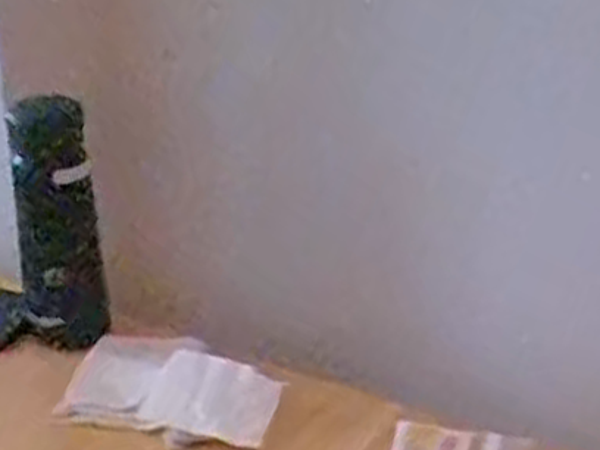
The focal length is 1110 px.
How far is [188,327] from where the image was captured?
922 millimetres

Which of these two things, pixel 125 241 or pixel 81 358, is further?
pixel 125 241

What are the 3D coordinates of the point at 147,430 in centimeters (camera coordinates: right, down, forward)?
(-9.9, 13.4, 72.9)

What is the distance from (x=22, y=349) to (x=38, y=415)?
0.06 metres

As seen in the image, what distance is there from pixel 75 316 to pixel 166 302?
0.14 m

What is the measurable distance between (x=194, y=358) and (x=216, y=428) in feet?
0.22

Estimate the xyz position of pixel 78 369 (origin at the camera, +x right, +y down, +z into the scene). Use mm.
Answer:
(-155, 102, 785)

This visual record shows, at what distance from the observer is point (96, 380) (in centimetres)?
77.3

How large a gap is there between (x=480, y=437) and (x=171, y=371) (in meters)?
0.22

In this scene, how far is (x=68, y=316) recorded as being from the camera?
0.80m

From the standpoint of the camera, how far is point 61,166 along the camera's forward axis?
771 millimetres

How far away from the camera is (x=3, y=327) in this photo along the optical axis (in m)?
0.81

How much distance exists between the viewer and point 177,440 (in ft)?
2.34

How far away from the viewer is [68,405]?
767 millimetres

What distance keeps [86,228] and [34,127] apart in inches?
3.08

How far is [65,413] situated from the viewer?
2.506 ft

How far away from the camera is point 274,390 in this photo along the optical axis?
73.0 centimetres

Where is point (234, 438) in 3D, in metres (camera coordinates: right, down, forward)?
(-0.042, 0.136, 0.706)

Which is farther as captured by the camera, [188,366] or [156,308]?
[156,308]

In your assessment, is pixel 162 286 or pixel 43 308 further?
pixel 162 286

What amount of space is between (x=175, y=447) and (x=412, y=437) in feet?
0.51
